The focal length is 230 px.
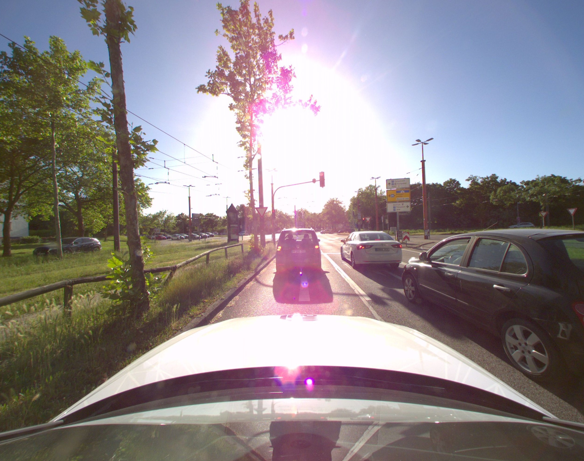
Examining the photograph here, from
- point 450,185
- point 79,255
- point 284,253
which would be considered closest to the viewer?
point 284,253

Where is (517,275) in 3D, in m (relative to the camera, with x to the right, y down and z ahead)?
(2.51, 0.50, 2.48)

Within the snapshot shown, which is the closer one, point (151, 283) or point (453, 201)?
point (151, 283)

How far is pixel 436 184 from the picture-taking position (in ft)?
206

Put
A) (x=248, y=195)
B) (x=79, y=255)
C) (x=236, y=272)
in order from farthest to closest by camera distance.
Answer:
1. (x=79, y=255)
2. (x=248, y=195)
3. (x=236, y=272)

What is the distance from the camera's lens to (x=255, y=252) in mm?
12023

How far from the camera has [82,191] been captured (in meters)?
25.0

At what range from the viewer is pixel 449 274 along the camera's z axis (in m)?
3.42

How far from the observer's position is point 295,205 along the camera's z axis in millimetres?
79551

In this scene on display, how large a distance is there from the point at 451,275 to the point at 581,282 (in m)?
1.40

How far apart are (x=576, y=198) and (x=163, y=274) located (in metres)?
76.8

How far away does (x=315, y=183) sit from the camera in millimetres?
17167

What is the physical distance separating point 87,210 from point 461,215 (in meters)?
81.6

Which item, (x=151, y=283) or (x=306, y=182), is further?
(x=306, y=182)

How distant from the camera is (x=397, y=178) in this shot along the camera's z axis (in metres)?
22.2

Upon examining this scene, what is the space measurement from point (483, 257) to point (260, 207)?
12598mm

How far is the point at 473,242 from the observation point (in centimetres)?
324

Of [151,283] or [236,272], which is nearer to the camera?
[151,283]

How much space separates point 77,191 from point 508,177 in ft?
278

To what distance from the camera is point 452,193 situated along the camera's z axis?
196 feet

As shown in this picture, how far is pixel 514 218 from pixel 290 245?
72.4m

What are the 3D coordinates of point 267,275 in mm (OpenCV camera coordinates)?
(-855, 1547, 7791)

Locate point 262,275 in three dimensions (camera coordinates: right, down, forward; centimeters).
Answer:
(-102, 153, 779)
